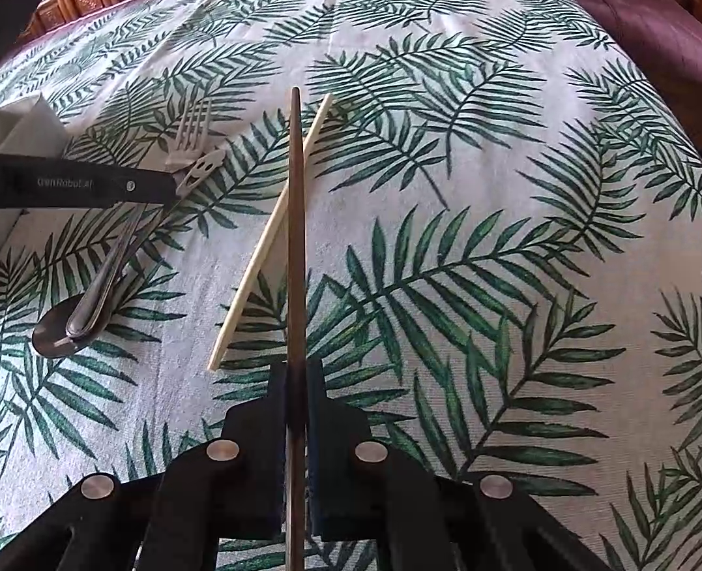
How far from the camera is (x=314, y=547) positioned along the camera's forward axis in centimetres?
12.4

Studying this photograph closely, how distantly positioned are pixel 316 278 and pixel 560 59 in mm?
290

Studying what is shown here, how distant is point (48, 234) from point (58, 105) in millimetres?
237

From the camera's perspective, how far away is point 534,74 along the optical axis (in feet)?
0.844

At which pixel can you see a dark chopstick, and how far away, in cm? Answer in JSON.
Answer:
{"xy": [296, 225], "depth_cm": 15.0}

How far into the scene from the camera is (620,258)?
173 mm

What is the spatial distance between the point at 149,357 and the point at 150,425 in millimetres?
34

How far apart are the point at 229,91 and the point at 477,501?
0.309m

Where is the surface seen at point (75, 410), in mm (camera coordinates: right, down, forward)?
(-132, 63, 155)

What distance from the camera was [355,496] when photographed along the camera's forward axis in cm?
7.3

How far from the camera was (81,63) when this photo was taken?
393 mm

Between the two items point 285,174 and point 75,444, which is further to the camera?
point 285,174

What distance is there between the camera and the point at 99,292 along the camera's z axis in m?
0.182

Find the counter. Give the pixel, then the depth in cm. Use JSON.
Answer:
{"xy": [526, 258], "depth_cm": 17.8}

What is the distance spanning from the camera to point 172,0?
0.473 meters

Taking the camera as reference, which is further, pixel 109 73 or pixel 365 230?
pixel 109 73

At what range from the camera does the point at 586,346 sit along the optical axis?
0.153 metres

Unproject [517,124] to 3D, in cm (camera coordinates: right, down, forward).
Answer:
(10.9, -10.0, 22.8)

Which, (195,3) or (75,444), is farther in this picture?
(195,3)
